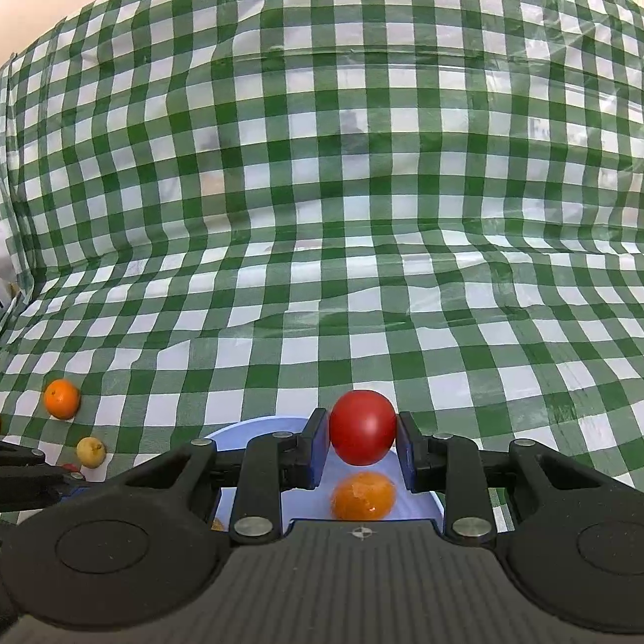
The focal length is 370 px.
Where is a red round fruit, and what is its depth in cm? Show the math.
Position in the image: (362, 423)
Edges: (362, 390), (362, 465)
Size in the image = 465 - 390 = 75 px
Physical size ≈ 2.9 cm
Distance = focal length · physical size / size in the image = 370 · 2.9 / 75 = 14.3 cm
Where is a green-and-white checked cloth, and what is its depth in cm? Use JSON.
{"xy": [483, 213], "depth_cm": 46.4}
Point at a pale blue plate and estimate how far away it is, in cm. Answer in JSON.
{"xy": [298, 504], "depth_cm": 22.2}
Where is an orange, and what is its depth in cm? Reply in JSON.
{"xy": [365, 495], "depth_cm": 20.0}
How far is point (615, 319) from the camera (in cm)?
35.0
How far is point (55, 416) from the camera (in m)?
0.251
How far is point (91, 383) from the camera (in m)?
0.291
